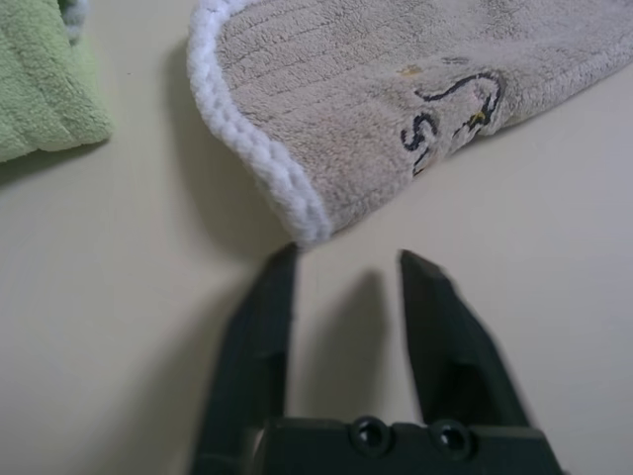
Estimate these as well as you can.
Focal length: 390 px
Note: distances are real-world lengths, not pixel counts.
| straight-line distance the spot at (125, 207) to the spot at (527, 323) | 0.144 m |
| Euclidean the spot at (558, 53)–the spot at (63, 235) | 0.196 m |
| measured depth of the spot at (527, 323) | 0.126 m |
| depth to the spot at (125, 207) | 0.143 m |
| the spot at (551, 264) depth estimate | 0.132 m |
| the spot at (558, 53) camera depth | 0.150 m |
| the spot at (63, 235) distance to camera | 0.139 m |
